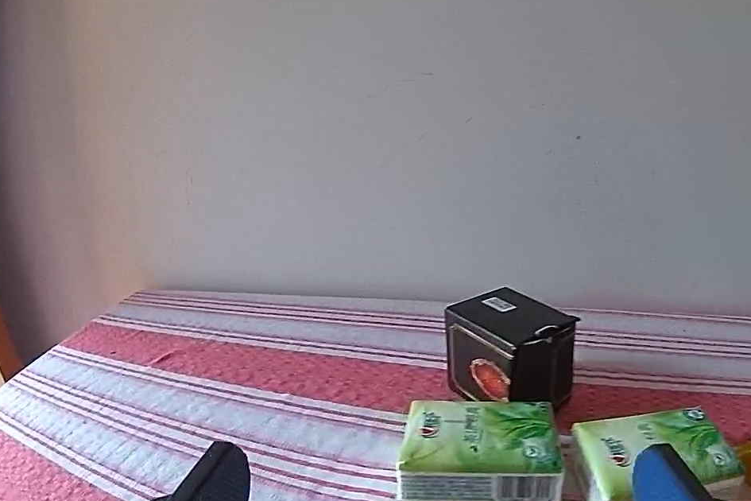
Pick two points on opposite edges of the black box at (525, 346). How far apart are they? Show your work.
True span ~ 7.1 cm
Opposite edges: (447, 338), (573, 352)
Apparent span = sqrt((573 - 447)**2 + (352 - 338)**2) = 127 px
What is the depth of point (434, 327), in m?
0.376
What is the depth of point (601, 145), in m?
0.345
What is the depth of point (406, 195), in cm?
39.9
